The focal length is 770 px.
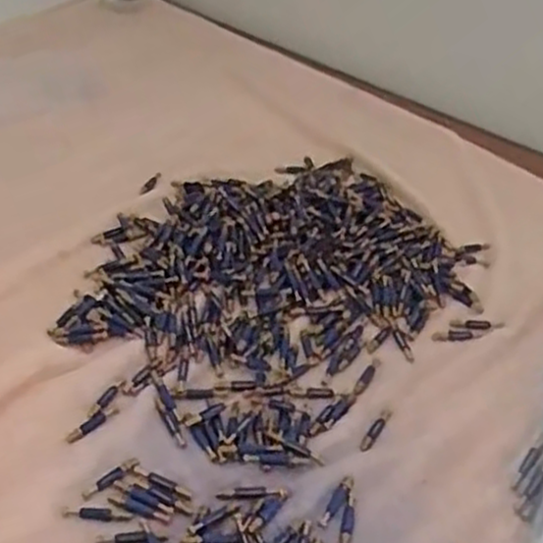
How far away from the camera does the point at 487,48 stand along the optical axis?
3.867ft

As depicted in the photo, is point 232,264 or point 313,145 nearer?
point 232,264

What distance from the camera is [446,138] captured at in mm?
844

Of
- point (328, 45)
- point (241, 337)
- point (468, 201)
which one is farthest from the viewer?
point (328, 45)

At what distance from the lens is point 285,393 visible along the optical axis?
522mm

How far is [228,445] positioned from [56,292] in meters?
0.190

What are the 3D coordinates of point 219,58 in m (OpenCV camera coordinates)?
(-0.062, -0.244, 0.907)

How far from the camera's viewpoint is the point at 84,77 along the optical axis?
846 millimetres

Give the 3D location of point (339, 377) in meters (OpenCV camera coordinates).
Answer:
(0.047, 0.076, 0.543)

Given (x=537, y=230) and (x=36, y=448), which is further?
(x=537, y=230)

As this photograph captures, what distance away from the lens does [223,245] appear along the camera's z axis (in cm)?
62.7

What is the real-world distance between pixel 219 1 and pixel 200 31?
0.286 feet

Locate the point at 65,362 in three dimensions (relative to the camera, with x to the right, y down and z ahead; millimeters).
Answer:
(-141, 63, 514)

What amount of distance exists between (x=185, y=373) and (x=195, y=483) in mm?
88

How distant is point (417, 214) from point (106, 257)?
284 mm

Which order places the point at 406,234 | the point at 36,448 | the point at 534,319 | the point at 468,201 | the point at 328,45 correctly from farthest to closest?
the point at 328,45
the point at 468,201
the point at 406,234
the point at 534,319
the point at 36,448

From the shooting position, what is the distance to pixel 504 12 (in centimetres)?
113.4

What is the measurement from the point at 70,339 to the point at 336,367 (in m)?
0.191

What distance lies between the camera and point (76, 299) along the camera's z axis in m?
0.568

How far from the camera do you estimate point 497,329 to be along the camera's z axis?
0.603 meters

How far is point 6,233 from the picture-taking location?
61.2 cm

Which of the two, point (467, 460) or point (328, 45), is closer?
point (467, 460)

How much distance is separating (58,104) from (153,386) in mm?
412
